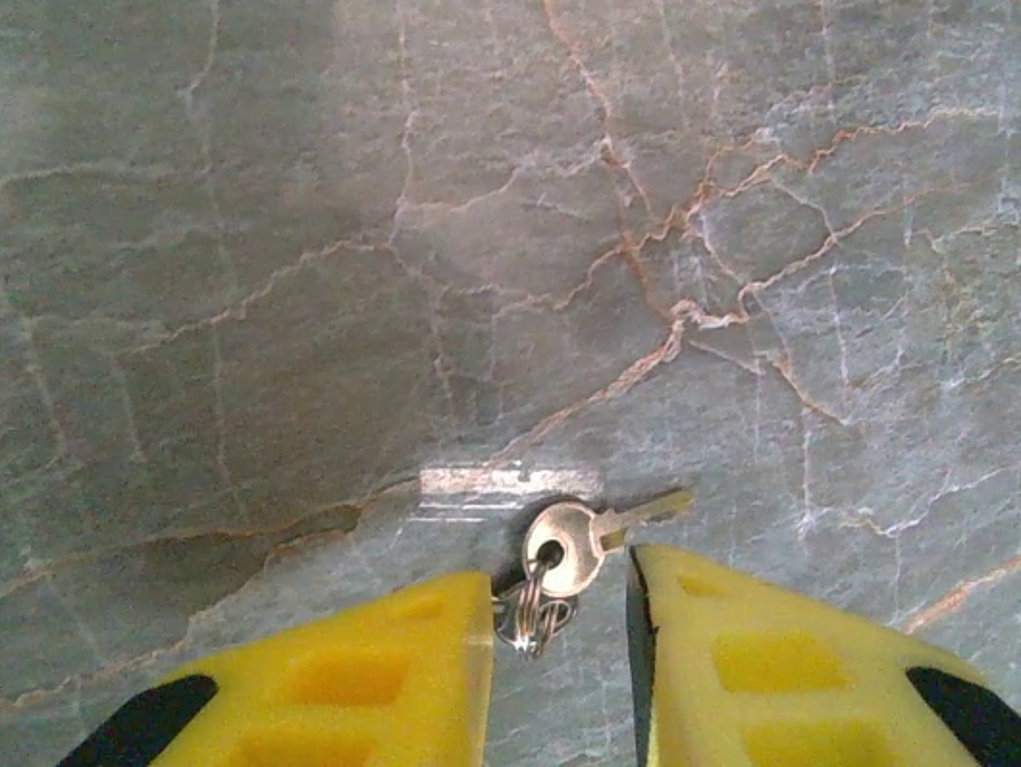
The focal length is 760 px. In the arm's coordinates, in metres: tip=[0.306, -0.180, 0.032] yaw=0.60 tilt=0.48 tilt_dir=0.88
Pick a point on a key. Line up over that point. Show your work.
Key: at (588, 538)
Where the gripper would land: (497, 503)
Error right in the image ≈ 0.015 m
Error up in the image ≈ -0.010 m
Image right, in the arm's axes = (cos(yaw), sin(yaw)) = (cos(0.60), sin(0.60)) = (0.825, 0.565)
Image up, in the arm's axes = (-sin(yaw), cos(yaw)) = (-0.565, 0.825)
Move = error right × image right + error up × image up = 0.015 × (0.825, 0.565) + (-0.010) × (-0.565, 0.825) = (0.018, 0.000) m
Goal = tip + move = (0.306, -0.180) + (0.018, 0.000) = (0.324, -0.180) m
Length of the move = √(0.018² + 0.000²) = 0.018 m
Lined up before moving (within 0.02 m)? 0.018 < 0.02, so yes
